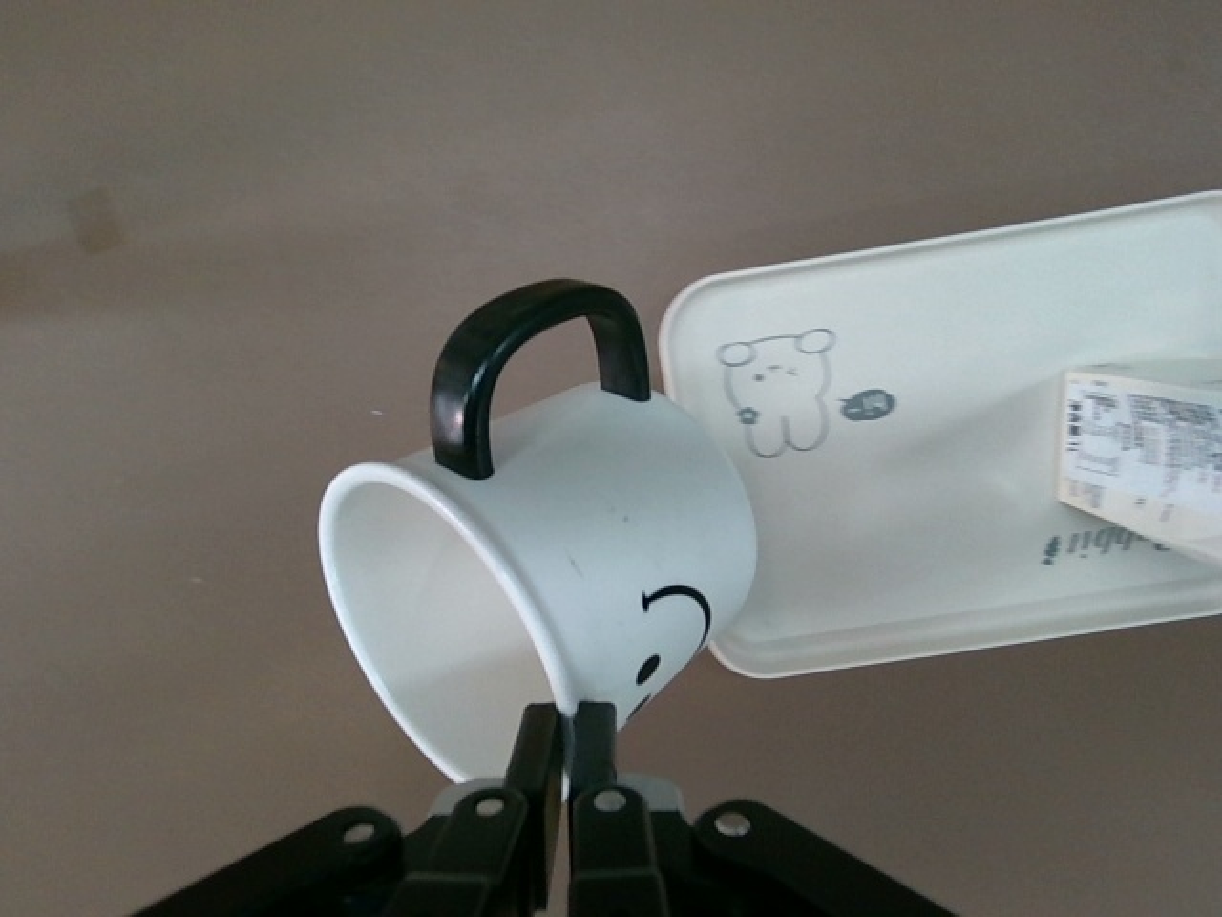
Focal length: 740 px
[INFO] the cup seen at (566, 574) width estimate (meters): 0.101
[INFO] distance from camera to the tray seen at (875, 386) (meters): 0.383
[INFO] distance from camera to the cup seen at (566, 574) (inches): 5.6
